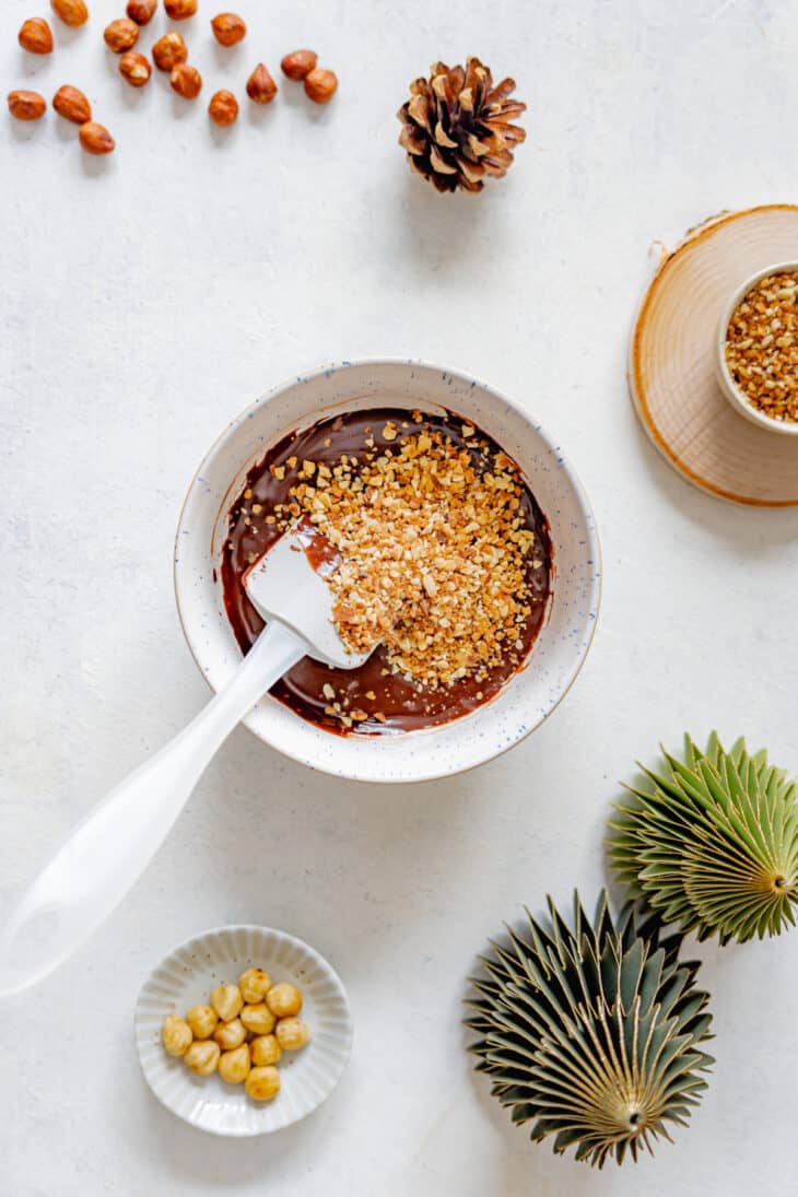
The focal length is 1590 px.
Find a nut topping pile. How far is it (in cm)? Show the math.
Pixel: (423, 551)
Endpoints: (383, 429), (479, 678)
Size in pixels = √((479 − 383)² + (678 − 429)²) = 267 px
True size ≈ 11.7 cm
Distance = focal length × true size / size in pixels = 1590 × 11.7 / 267 = 69.7 cm
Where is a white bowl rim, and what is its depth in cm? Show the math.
Pixel: (423, 731)
Endpoints: (352, 358), (467, 771)
Size in pixels = √((467 − 352)² + (771 − 358)²) = 429 px
True size ≈ 18.3 cm
Distance = focal length × true size / size in pixels = 1590 × 18.3 / 429 = 67.8 cm
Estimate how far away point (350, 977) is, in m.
0.747
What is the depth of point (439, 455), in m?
0.705
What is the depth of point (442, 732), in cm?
70.3
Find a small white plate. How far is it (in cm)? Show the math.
Pixel: (197, 989)
Endpoints: (137, 1010), (350, 1046)
Size in pixels = √((350 − 137)² + (1046 − 1010)²) = 216 px
True size ≈ 10.0 cm
Distance = focal length × true size / size in pixels = 1590 × 10.0 / 216 = 73.6 cm
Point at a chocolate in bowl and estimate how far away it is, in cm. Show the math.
Pixel: (377, 672)
Endpoints: (313, 426), (430, 726)
Size in pixels = √((430 − 313)² + (726 − 426)²) = 322 px
True size ≈ 14.3 cm
Distance = focal length × true size / size in pixels = 1590 × 14.3 / 322 = 70.6 cm
